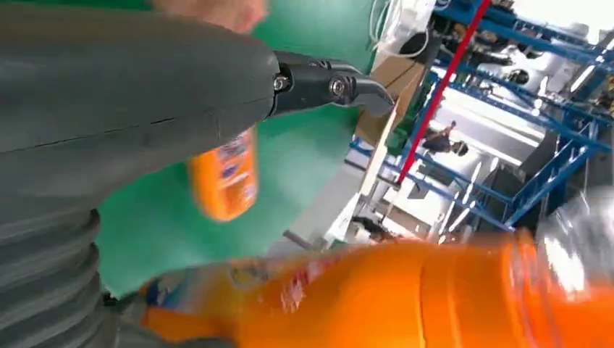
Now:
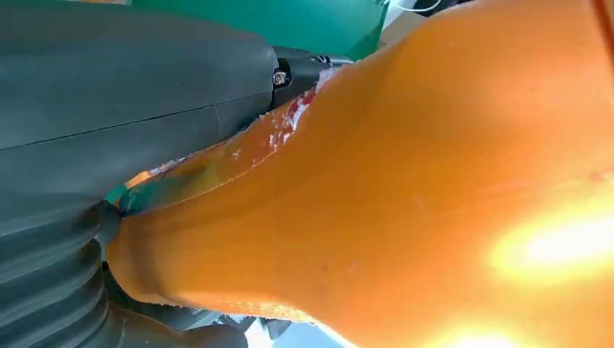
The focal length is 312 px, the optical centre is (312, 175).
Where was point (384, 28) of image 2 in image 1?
[373, 68]
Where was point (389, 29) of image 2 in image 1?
[377, 69]
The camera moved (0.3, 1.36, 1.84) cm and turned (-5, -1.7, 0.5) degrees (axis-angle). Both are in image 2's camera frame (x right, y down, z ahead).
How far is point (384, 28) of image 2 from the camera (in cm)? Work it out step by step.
Match in image 1: (373, 68)
Lens distortion: small
With the camera's turn undone = (373, 68) rotated by (5, 1.7, -0.5) degrees = (384, 35)
Parallax in y = 35 - 28 = 7 px, too small to triangulate
Depth by eye ~ 81.4 cm
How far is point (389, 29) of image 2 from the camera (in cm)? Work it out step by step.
Match in image 1: (377, 69)
Lens distortion: small
With the camera's turn undone = (377, 69) rotated by (5, 1.7, -0.5) degrees = (388, 36)
Parallax in y = 36 - 29 = 7 px, too small to triangulate
Depth by eye ~ 82.8 cm
